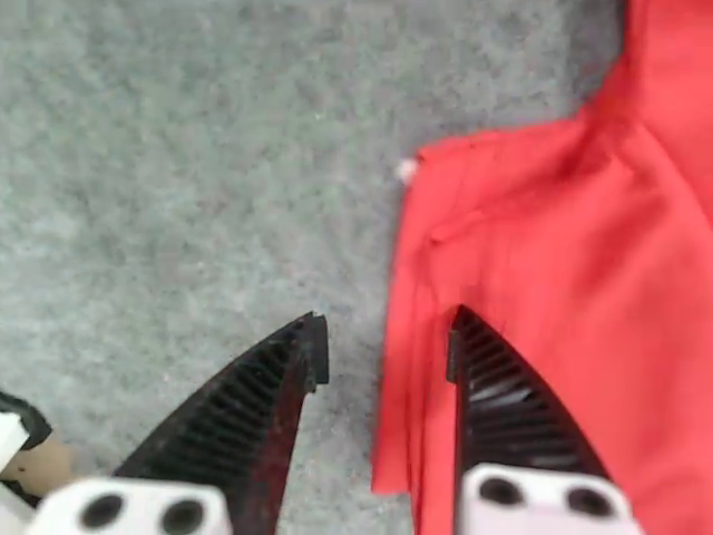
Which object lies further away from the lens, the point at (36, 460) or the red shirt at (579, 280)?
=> point at (36, 460)
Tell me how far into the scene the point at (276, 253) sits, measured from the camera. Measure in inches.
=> 4.8
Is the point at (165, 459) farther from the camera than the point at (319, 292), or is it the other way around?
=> point at (319, 292)
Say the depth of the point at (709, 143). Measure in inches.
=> 4.0
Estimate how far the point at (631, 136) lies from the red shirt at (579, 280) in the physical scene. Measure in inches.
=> 1.3
